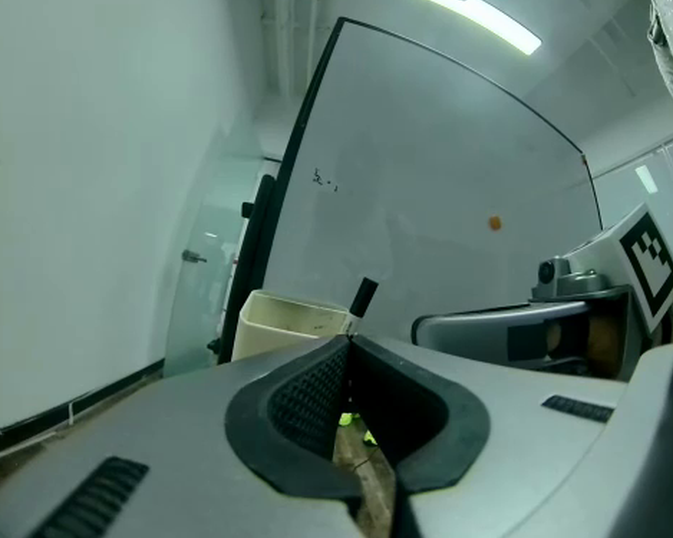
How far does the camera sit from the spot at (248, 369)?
About 7.7 centimetres.
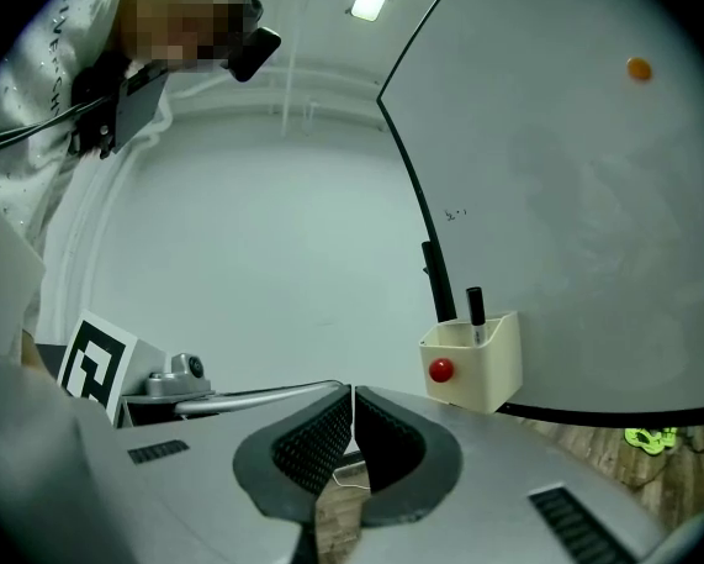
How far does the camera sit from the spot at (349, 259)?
About 166.7 centimetres.
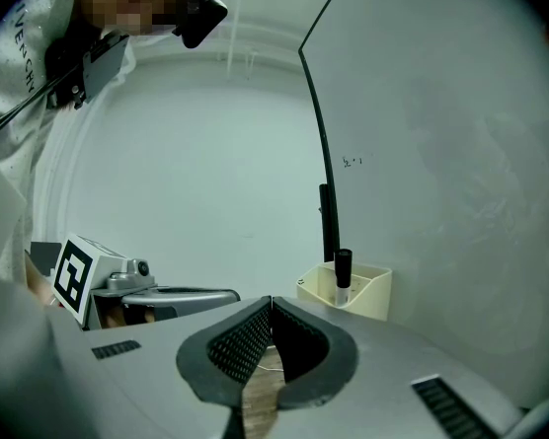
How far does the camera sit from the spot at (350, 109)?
About 25.3 centimetres.
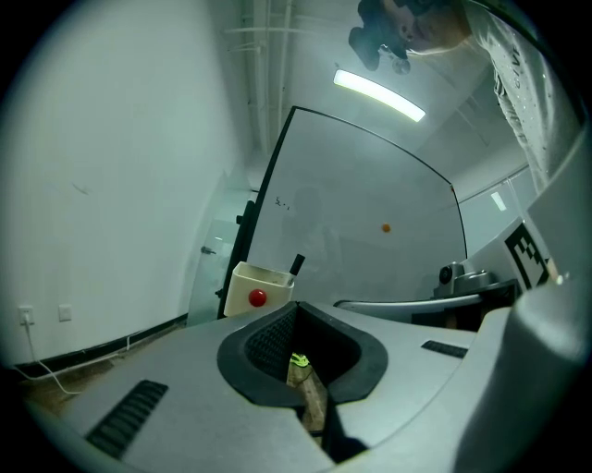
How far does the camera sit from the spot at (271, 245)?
About 38.7 centimetres.
